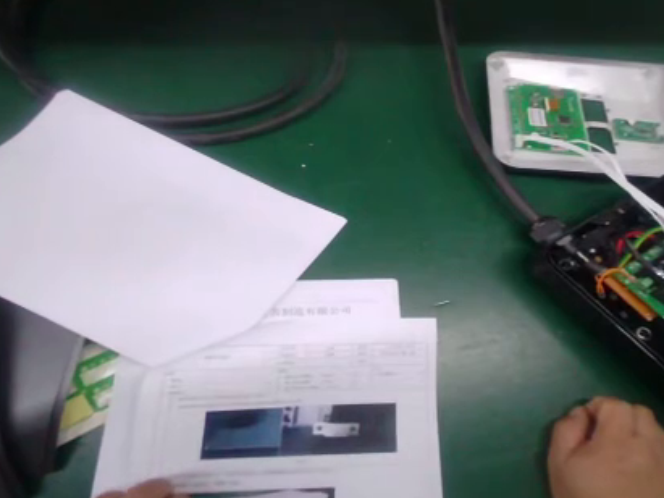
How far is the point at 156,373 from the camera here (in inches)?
15.13

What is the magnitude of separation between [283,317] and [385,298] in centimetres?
8.7

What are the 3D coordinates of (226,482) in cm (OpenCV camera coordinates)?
(-6.9, 20.6, 39.0)

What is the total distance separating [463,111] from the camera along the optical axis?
1.592ft

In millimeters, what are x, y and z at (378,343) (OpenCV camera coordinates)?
(39, 94, 415)

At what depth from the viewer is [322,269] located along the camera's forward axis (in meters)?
0.452

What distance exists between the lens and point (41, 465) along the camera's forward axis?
37.8cm

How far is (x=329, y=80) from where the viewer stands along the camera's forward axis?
1.750 ft

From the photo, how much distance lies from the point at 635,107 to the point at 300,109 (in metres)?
0.398

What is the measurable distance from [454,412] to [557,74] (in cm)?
49.8

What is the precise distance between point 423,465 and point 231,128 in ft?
1.356

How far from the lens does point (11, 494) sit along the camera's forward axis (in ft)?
1.206

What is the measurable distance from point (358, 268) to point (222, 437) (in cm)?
18.9

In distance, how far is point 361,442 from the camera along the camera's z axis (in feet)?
1.328

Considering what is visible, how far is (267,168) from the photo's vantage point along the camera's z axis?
1.593 ft

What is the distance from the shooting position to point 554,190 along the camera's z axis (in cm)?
47.6

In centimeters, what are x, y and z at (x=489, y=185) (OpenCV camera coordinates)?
(16.2, -8.6, 50.4)
